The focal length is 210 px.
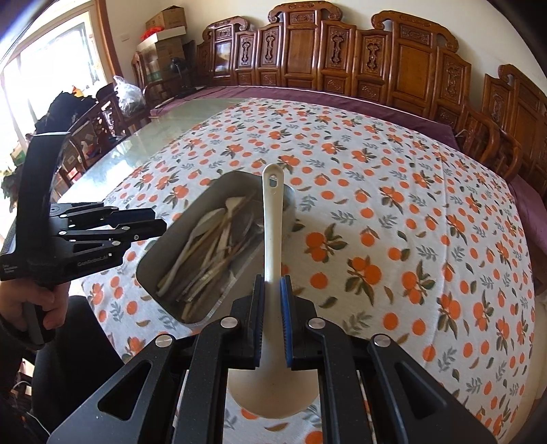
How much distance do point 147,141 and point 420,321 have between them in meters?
0.832

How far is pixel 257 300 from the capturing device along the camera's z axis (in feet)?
0.312

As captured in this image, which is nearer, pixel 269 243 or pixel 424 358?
pixel 269 243

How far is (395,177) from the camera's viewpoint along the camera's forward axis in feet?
1.138

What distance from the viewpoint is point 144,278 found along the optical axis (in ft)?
0.715

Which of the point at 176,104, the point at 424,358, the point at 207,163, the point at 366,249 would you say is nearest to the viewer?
the point at 424,358

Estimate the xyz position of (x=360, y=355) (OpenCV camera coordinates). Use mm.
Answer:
(33, 46, 63)

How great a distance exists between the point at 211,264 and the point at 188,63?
6.599 feet

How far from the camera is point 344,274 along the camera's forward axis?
0.243 metres

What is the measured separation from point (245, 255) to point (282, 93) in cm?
116.7

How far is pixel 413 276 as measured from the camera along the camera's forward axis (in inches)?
8.91

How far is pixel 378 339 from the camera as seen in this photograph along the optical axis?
0.214 feet

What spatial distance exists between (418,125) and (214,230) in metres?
1.043

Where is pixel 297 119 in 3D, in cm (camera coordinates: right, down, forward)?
(7.0, -31.3, 53.0)

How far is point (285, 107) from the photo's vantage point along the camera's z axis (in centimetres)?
60.2

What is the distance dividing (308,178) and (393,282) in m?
0.222

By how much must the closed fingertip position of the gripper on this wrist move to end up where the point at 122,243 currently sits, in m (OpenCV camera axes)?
(-0.123, -0.026, 0.010)

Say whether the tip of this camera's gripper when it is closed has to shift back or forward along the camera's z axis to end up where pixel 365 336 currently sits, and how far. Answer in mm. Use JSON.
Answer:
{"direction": "forward", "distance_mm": 63}

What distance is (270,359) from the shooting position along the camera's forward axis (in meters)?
0.095

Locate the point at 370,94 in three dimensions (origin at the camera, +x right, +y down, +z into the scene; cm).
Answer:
(56.7, -78.5, 93.0)

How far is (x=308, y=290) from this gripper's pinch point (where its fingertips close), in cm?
11.9

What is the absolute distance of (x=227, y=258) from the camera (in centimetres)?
26.9

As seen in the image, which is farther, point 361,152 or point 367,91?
point 367,91

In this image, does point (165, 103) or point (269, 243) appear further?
point (165, 103)

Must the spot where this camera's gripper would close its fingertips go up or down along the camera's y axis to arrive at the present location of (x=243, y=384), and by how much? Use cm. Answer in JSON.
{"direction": "down", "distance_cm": 4.6}

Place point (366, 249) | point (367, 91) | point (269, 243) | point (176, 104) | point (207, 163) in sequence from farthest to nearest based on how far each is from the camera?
point (176, 104)
point (367, 91)
point (207, 163)
point (366, 249)
point (269, 243)

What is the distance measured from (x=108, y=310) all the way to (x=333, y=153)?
499 millimetres
